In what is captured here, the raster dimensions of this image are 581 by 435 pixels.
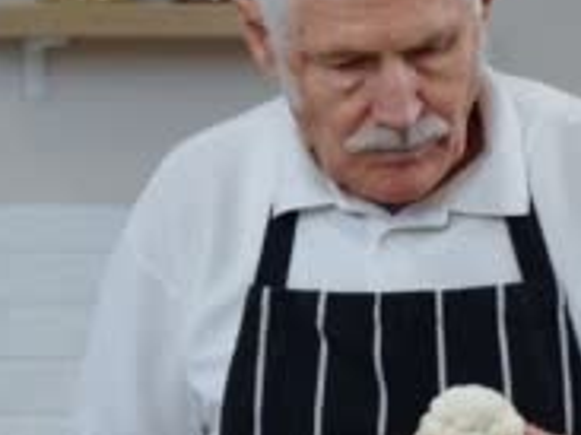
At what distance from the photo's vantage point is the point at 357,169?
2954 millimetres

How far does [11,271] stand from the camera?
4837mm

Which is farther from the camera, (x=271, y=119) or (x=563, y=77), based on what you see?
(x=563, y=77)

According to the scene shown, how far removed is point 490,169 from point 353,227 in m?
0.14

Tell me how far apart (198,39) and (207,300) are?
71.7 inches

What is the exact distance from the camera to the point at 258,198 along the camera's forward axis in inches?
123

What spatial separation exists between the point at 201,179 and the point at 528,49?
2019 millimetres

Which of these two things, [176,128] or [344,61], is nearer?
[344,61]

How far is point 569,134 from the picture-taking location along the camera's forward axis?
309 cm

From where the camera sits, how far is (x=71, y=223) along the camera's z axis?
191 inches

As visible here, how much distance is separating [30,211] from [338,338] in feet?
6.06

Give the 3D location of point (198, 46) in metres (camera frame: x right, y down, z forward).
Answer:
(-0.14, -0.27, 4.93)

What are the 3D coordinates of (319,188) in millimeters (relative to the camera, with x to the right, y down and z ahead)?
(28, -28, 3073)

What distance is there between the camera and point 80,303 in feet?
16.0

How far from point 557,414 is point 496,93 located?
32 centimetres

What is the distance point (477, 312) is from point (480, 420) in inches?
17.1

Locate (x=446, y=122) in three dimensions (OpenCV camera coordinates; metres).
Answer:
(0.14, -0.09, 2.89)

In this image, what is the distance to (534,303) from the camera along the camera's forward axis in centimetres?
304

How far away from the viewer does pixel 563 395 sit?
303cm

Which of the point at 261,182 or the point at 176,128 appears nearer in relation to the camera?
the point at 261,182

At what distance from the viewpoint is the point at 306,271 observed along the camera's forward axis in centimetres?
309
